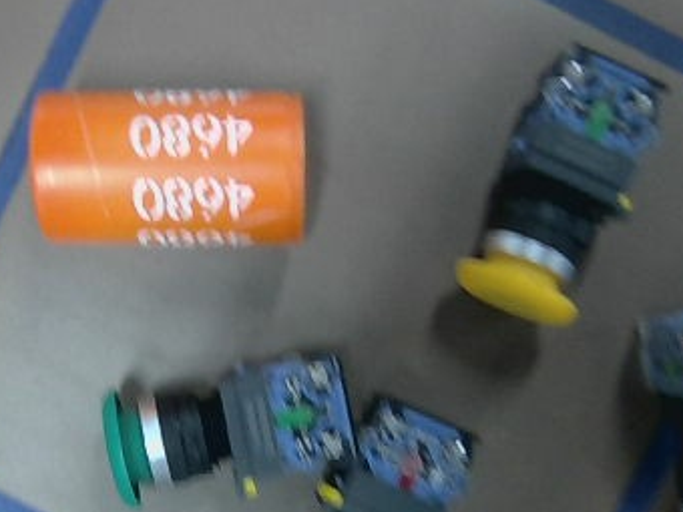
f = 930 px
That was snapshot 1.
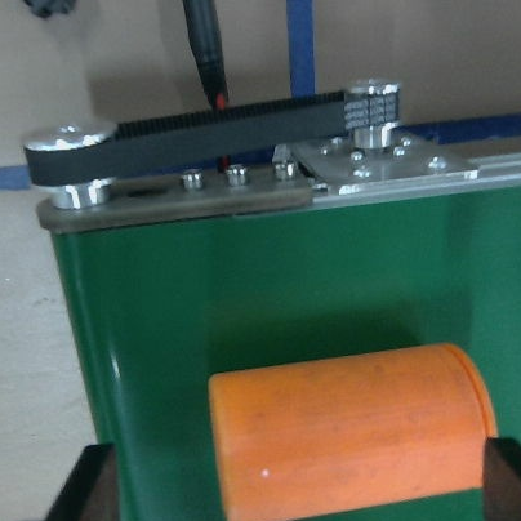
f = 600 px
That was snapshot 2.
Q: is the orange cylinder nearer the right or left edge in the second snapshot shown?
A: right
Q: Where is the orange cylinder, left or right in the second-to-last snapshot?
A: left
